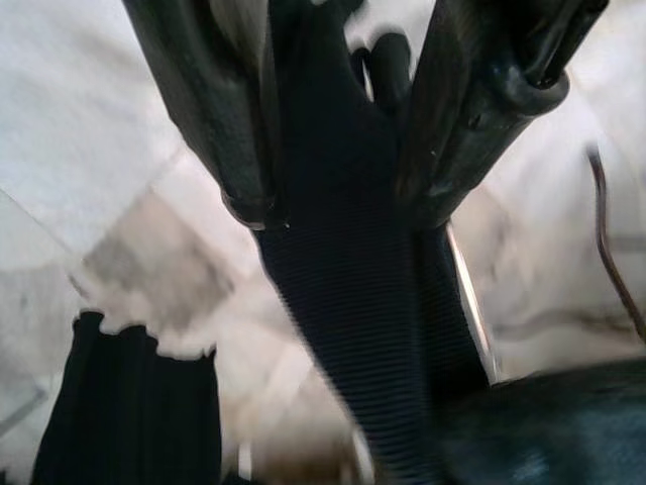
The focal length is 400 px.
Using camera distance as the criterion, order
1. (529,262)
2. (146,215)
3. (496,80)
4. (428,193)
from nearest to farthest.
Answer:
(496,80) → (428,193) → (146,215) → (529,262)

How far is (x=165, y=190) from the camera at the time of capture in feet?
2.599

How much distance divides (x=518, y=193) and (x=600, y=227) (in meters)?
0.208

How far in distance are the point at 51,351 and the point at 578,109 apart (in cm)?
134.7

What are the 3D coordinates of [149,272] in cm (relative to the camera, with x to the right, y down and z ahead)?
(-38.3, 5.1, 87.4)

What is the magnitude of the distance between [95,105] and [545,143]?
0.947 metres

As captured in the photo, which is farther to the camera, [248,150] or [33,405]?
[33,405]

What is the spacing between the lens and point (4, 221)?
763 mm

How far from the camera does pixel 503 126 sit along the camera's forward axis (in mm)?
63

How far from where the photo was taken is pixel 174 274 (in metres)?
0.889

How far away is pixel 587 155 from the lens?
979 mm

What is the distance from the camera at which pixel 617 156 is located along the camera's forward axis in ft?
3.297

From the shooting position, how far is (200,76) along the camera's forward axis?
5.5cm

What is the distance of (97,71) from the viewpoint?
0.664 metres

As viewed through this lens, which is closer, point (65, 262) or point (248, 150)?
point (248, 150)

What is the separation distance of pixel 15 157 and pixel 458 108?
2.862 ft

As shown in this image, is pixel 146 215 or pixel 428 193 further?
pixel 146 215

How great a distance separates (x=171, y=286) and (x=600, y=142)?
107.7 cm

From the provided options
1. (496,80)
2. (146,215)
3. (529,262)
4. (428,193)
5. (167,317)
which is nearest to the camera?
(496,80)

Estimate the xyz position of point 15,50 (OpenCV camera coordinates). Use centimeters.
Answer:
(-48.6, -31.2, 62.5)

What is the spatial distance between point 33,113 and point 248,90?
812 mm

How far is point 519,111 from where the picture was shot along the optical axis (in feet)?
0.200

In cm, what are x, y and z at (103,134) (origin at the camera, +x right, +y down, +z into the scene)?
(-40.0, -20.6, 71.7)
